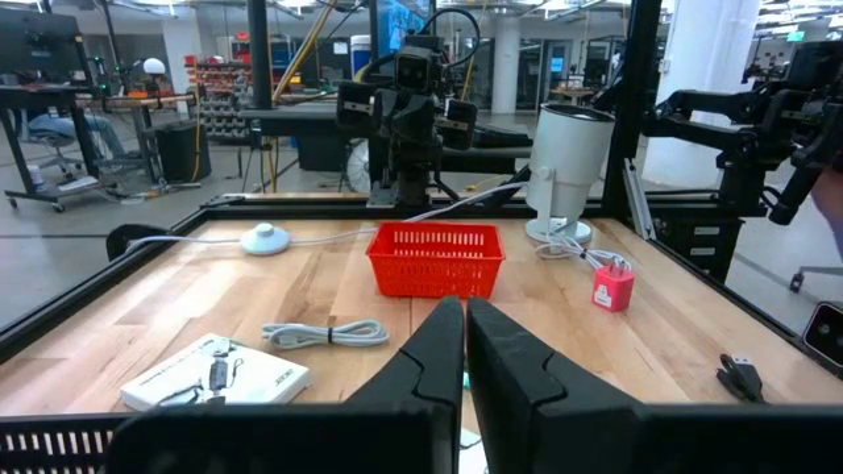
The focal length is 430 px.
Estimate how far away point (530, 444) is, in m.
0.06
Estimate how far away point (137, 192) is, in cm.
319.1
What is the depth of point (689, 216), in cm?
76.3
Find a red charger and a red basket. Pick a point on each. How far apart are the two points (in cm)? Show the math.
Red charger: at (613, 278), depth ≈ 47.8 cm
Red basket: at (437, 261), depth ≈ 49.0 cm
Difference in the image plane ≈ 19.8 cm
Depth difference = 49.0 - 47.8 = 1.2 cm
Distance = √(difference in the image plane² + depth difference²) = √(19.8² + 1.2²) = 19.8 cm
